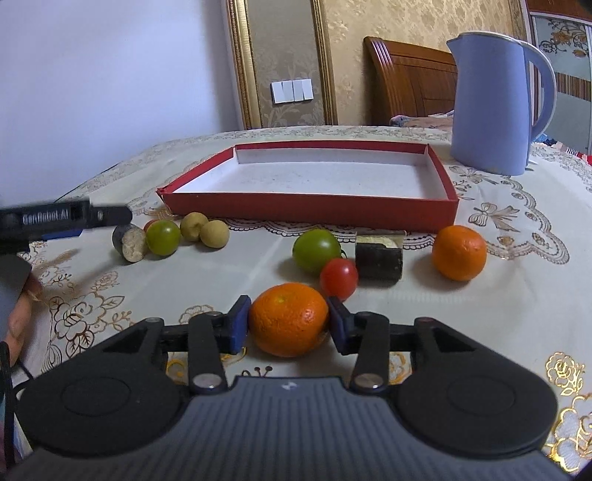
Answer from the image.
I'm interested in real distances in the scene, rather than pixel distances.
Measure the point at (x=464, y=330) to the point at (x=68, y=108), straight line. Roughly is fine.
roughly 126 cm
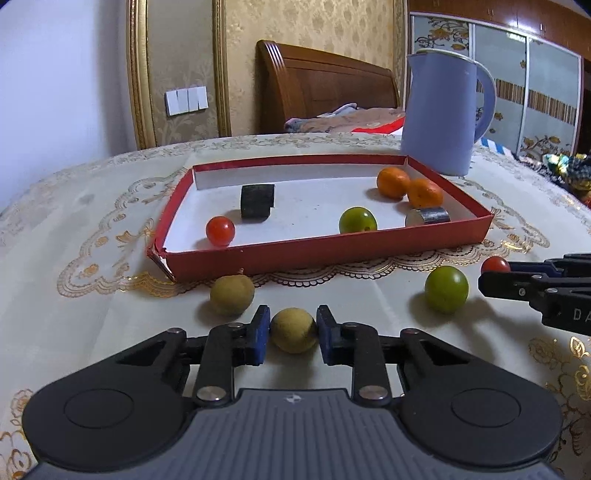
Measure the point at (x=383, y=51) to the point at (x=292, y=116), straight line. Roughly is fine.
roughly 174 cm
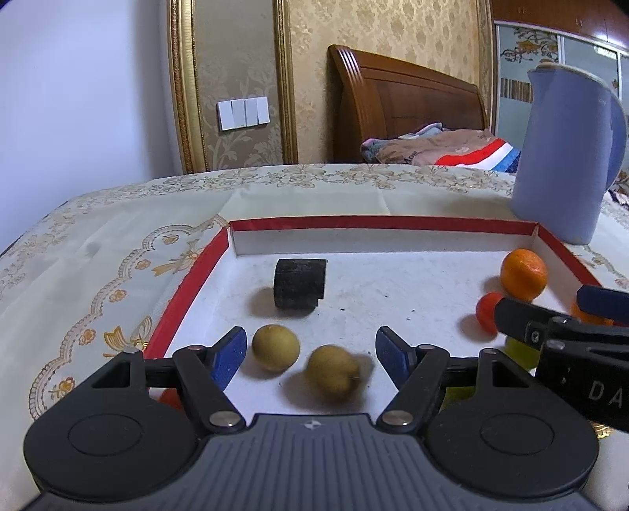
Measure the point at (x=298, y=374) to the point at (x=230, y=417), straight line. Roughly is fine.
roughly 10 cm
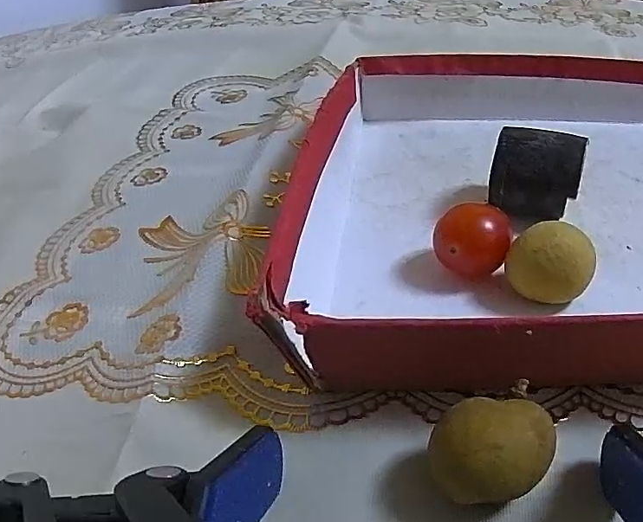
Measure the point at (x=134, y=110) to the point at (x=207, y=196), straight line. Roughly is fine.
roughly 14 cm
